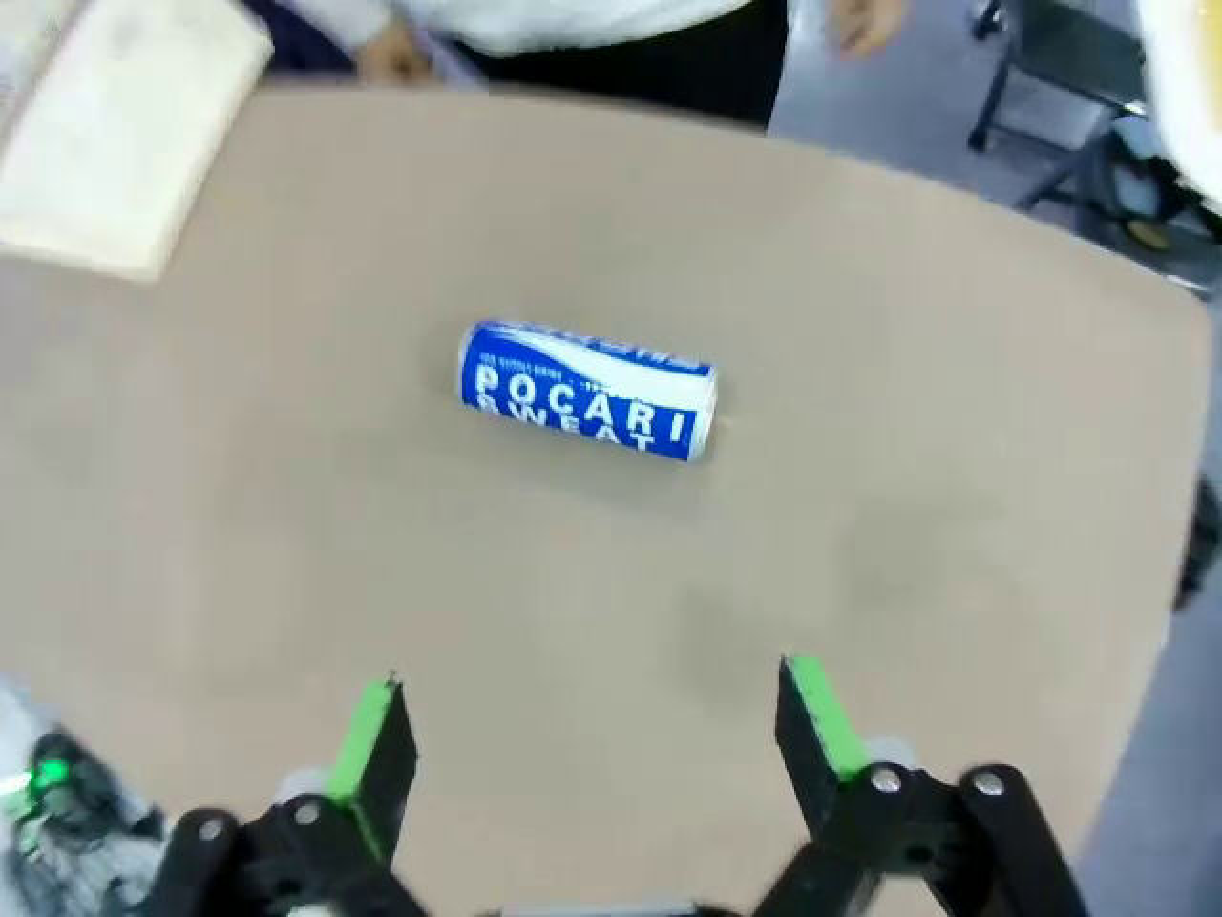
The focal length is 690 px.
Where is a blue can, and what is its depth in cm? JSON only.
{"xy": [642, 400], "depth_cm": 33.3}
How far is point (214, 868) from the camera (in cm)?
7.5
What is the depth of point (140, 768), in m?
0.420
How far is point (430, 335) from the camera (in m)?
0.412
